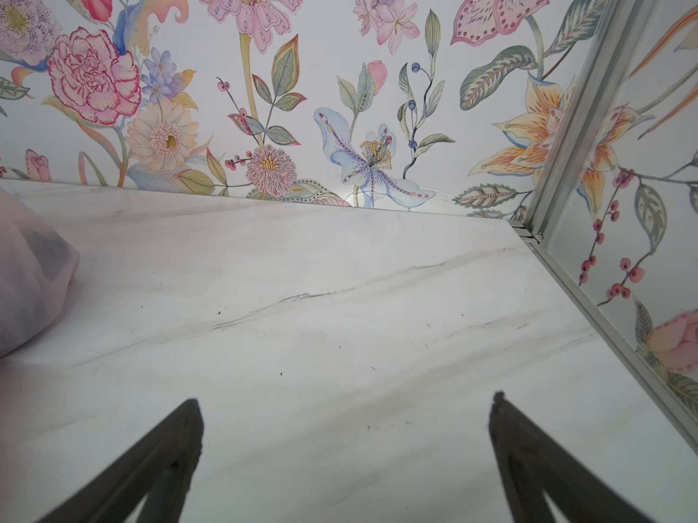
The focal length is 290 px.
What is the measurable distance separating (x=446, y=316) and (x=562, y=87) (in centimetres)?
37.3

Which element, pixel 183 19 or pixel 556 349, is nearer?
pixel 556 349

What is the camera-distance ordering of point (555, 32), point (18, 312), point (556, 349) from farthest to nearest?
point (555, 32)
point (556, 349)
point (18, 312)

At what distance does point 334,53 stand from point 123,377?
451 millimetres

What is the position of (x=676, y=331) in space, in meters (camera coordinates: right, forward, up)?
(0.322, 0.298, -0.064)

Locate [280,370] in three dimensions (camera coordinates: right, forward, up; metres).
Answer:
(-0.055, 0.236, -0.081)

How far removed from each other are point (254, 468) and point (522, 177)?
1.726 ft

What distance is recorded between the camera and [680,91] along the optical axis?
0.305 metres

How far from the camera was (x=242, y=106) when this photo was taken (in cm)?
47.0

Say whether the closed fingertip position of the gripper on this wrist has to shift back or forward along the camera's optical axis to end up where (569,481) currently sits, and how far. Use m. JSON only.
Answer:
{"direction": "back", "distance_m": 0.031}

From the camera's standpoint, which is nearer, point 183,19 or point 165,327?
point 165,327

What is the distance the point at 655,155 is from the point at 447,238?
23.4cm

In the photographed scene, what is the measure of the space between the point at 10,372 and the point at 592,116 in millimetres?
674

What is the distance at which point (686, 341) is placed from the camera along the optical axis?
28.9 cm

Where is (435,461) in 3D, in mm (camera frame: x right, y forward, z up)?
(54, 192, -118)

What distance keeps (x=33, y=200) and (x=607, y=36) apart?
0.845 m

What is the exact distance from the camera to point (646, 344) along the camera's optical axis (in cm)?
32.8

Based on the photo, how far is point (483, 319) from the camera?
11.64 inches

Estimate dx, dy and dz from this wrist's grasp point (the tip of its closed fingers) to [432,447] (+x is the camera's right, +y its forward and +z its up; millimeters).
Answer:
(58, 102, -68)

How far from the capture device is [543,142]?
1.493 ft

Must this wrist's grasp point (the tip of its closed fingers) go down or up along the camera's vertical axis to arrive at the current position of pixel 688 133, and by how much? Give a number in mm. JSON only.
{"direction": "up", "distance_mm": 167}

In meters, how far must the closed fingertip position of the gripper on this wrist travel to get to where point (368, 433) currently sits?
0.125

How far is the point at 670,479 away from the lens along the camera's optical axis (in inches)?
7.59

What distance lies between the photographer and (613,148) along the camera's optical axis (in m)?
0.383

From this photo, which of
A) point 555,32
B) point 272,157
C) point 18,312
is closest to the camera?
point 18,312

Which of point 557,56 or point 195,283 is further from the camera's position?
point 557,56

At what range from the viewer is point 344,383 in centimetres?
23.1
